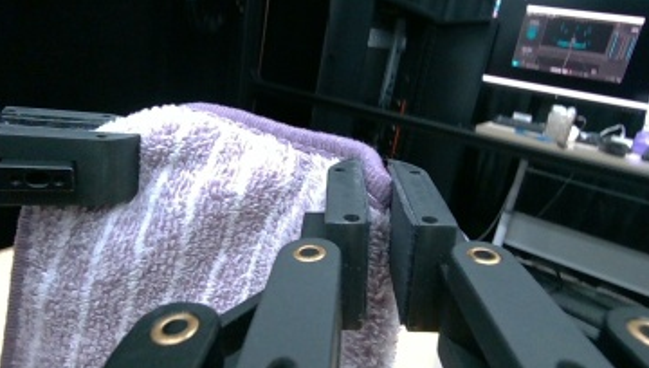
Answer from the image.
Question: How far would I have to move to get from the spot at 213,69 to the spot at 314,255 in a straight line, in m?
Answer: about 1.557 m

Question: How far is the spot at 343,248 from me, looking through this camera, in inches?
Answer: about 3.1 in

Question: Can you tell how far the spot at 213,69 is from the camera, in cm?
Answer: about 150.2 cm

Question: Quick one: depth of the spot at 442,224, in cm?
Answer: about 7.6 cm

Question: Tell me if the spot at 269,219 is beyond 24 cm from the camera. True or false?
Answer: false

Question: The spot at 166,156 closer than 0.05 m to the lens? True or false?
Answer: false

